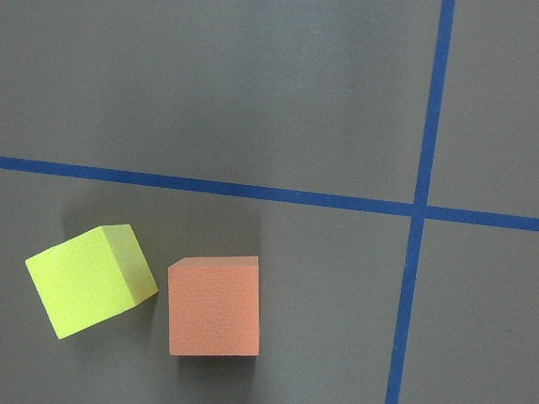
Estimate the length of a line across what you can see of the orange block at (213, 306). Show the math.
Physical size ≈ 6.0 cm
Edges: (169, 306), (258, 306)
Size in pixels = 258 - 169 = 89 px
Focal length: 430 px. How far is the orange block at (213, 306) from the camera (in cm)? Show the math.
Distance from the camera = focal length * physical size / size in pixels = 430 * 6.0 / 89 = 29.0 cm
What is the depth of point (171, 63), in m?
0.349
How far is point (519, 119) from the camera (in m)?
0.330
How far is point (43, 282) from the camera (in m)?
0.300
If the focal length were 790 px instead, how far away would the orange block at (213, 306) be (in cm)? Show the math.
Distance from the camera = focal length * physical size / size in pixels = 790 * 6.0 / 89 = 53.3 cm
